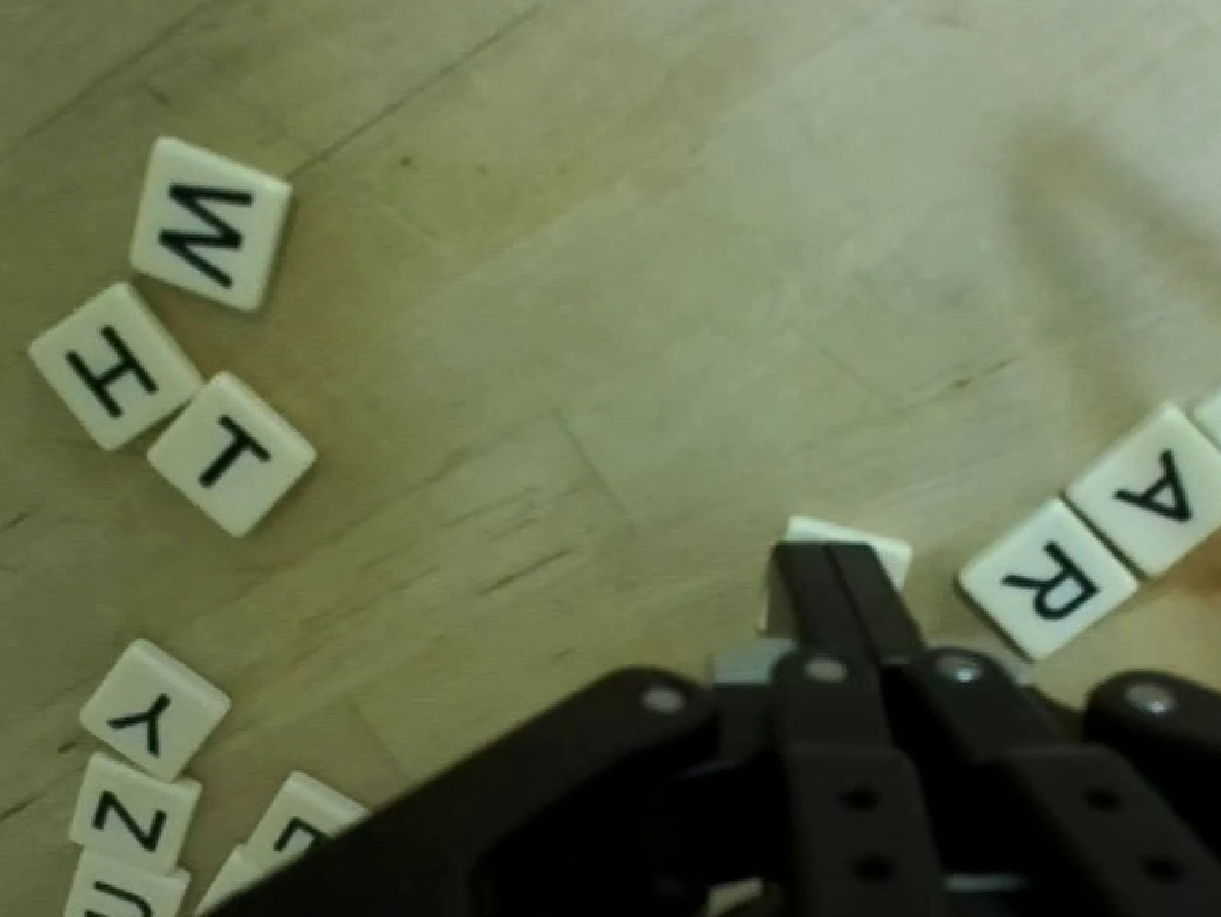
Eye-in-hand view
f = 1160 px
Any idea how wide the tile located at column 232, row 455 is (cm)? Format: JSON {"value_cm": 1.9}
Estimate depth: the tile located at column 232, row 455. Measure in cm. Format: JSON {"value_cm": 17.1}
